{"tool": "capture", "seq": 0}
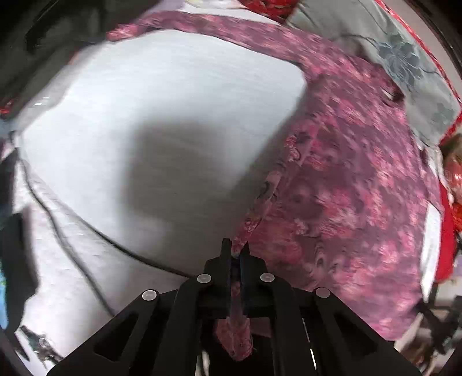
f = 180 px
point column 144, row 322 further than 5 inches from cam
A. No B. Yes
A

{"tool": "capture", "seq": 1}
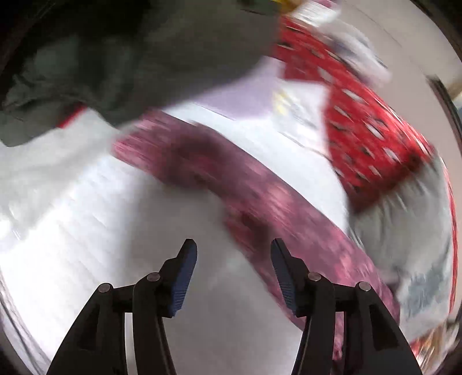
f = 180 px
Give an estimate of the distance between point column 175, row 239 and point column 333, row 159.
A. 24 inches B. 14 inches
B

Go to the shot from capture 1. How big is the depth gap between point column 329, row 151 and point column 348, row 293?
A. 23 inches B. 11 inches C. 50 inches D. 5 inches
B

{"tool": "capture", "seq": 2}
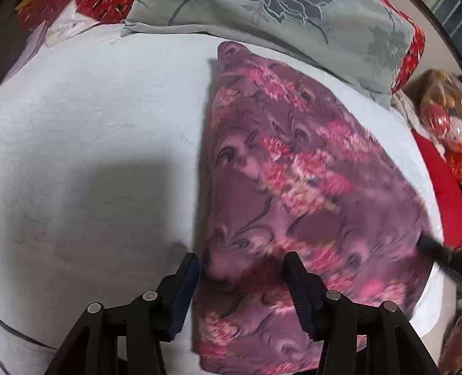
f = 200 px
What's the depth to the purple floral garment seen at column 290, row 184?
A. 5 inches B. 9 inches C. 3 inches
A

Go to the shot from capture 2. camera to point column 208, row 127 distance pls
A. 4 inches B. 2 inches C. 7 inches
C

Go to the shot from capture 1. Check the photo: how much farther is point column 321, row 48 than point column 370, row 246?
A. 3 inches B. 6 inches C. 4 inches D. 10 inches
A

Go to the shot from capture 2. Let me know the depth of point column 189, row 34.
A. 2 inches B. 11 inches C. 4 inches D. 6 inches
B

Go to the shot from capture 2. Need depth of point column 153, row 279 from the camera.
4 inches

